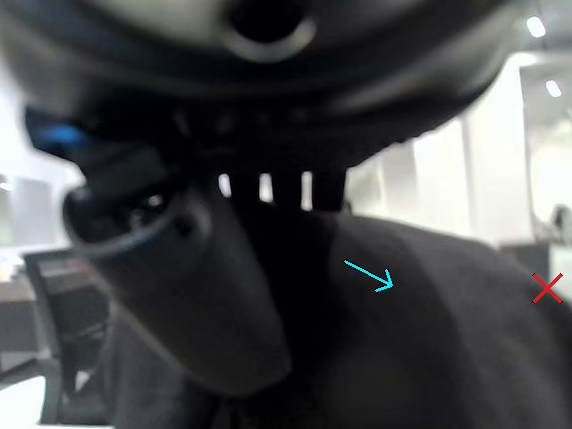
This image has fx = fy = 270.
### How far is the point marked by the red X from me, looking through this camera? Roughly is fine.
~10 centimetres.

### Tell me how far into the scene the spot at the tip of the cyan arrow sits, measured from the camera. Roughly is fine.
~9 centimetres.

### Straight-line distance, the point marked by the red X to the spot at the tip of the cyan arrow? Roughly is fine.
~6 centimetres.

